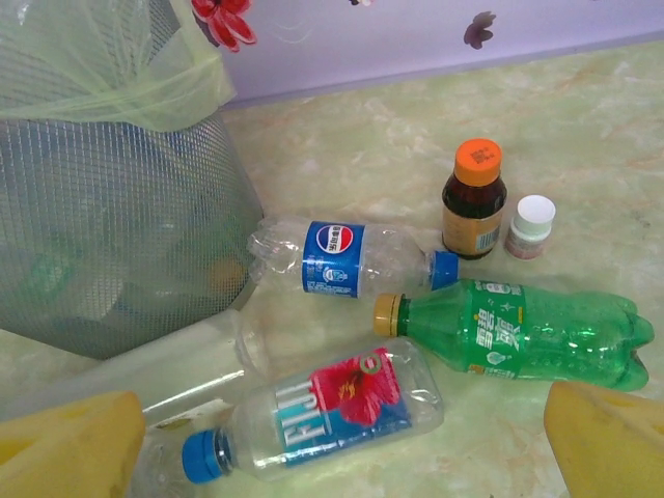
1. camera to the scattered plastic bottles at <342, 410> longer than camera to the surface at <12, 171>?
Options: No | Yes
Yes
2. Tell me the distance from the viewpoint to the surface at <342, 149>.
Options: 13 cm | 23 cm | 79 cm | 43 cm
43 cm
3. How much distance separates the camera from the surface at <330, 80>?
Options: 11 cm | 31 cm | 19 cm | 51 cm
51 cm
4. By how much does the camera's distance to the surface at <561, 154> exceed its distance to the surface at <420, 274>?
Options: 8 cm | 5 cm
8 cm
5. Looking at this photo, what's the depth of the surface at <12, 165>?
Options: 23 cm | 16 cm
16 cm
